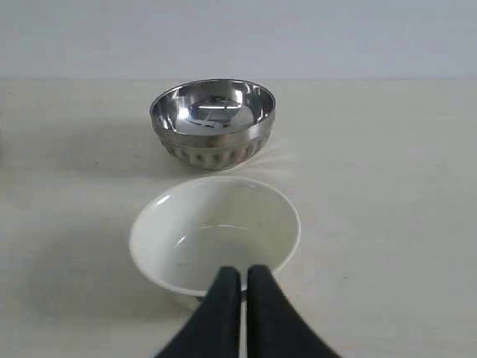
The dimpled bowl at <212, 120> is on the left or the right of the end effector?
left
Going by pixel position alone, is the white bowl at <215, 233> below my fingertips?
no
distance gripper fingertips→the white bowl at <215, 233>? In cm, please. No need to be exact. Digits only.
26
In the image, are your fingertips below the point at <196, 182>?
yes
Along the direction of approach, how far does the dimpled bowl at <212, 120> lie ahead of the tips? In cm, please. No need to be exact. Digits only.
39
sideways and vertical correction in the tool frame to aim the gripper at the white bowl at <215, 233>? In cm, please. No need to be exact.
left by 3 / down by 10
